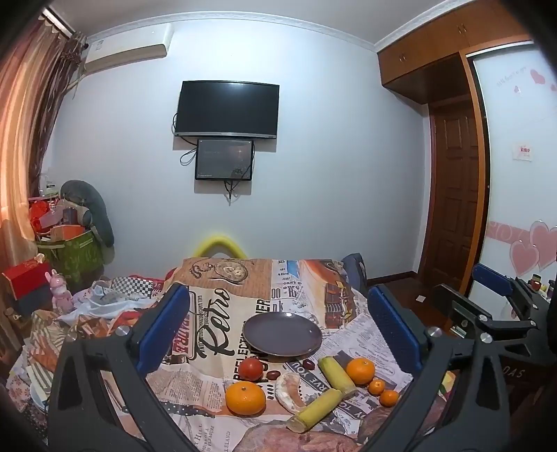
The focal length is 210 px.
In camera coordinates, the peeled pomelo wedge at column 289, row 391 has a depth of 0.3 m.
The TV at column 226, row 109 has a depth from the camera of 1.3 m.
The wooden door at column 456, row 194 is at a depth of 1.5 m.
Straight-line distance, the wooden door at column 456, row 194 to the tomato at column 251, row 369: 2.2 m.
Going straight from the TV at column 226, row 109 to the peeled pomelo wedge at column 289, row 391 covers 1.5 m.
